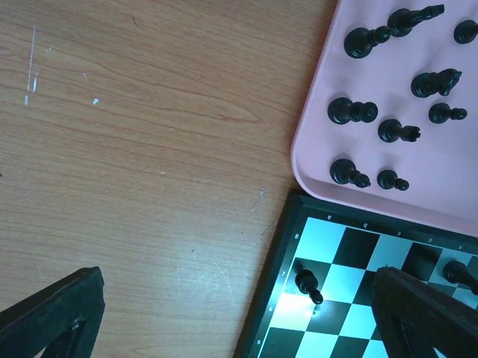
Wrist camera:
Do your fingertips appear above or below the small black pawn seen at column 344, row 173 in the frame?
below
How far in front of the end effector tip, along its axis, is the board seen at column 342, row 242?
112 mm
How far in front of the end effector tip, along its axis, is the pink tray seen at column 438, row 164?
150 mm
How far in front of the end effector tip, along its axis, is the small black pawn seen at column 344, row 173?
125 mm
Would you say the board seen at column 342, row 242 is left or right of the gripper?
right
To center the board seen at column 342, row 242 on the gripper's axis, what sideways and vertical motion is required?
80 mm right, 66 mm down
